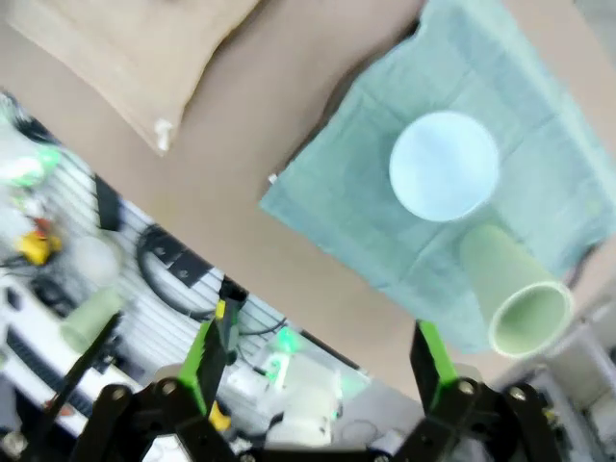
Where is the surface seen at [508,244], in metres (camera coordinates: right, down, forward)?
(0.211, 0.005, 0.328)

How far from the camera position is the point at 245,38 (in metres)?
0.34

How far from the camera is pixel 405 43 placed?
1.003 feet

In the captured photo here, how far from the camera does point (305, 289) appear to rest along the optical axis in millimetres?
473

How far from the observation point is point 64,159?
569 mm

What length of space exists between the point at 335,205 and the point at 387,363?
0.28m

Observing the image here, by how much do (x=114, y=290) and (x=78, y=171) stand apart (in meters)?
0.28

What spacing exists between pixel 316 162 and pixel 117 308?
570mm

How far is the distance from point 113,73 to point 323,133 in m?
0.29

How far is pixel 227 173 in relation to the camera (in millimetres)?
412

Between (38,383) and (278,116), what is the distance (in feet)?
3.75

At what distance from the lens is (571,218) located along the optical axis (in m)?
0.38

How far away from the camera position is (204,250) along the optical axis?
46.2 centimetres

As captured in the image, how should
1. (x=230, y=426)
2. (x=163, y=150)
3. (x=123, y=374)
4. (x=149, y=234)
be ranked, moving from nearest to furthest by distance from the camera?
1. (x=163, y=150)
2. (x=149, y=234)
3. (x=123, y=374)
4. (x=230, y=426)

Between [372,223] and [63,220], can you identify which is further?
[63,220]

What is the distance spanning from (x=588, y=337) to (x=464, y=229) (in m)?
1.67

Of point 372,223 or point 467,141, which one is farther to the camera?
point 372,223

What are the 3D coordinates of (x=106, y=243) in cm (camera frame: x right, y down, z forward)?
(-39.4, 0.7, 59.9)

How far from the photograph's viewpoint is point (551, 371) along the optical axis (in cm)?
162.4

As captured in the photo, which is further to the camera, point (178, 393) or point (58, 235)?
point (58, 235)

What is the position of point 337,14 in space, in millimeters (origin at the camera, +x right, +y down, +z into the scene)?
(31, -244, 322)

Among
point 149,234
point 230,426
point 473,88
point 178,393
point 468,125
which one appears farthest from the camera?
point 230,426

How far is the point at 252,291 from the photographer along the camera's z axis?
0.48 metres
